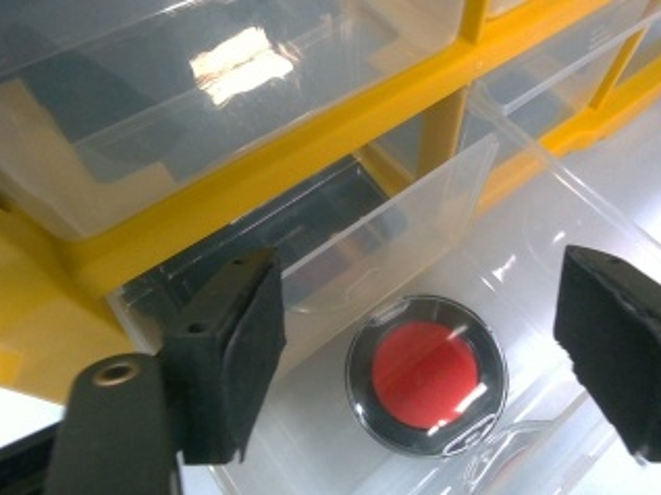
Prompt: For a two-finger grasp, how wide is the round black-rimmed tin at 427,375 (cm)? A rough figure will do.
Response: About 6 cm

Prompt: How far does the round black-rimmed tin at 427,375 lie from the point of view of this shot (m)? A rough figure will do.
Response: About 0.17 m

